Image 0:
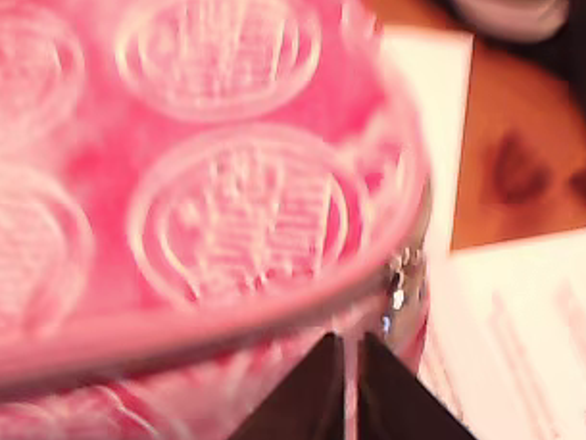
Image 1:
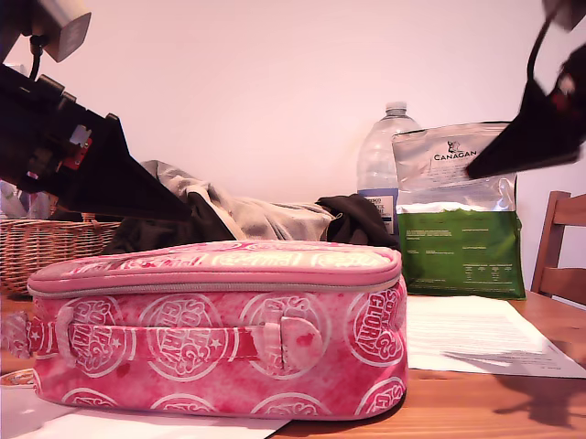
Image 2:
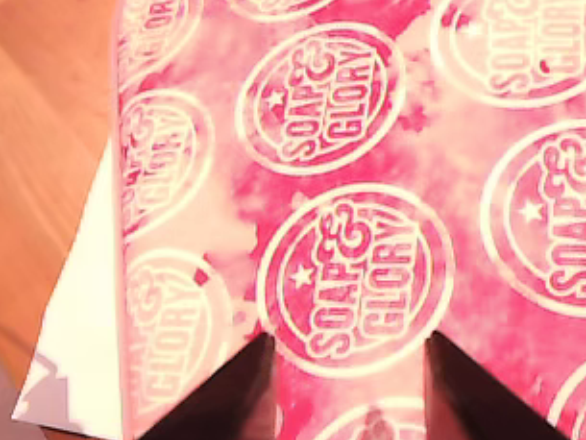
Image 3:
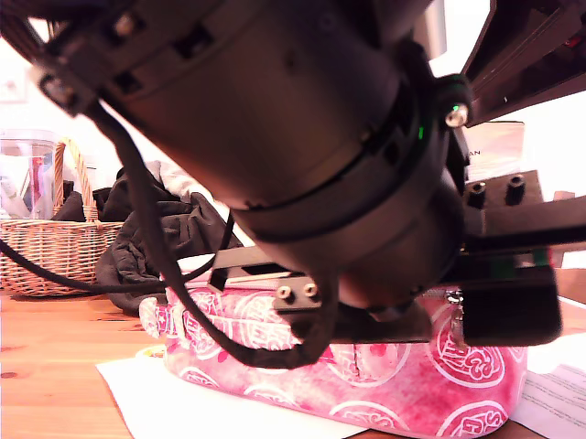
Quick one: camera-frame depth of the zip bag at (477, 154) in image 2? Looks like 239 mm.
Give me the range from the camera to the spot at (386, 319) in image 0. Approximately 214 mm.
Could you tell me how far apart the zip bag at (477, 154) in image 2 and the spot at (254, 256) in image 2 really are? Somewhere around 69 mm.
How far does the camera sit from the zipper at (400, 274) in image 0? The camera is 209 mm from the zipper at (400, 274) in image 0.
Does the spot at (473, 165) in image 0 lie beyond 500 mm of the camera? No
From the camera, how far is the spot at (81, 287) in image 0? I'd say 190 mm.
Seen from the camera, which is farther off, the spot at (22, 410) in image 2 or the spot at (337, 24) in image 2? The spot at (22, 410) in image 2.
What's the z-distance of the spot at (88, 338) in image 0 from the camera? About 184 mm from the camera.
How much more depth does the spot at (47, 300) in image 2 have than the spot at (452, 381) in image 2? My estimate is 277 mm.
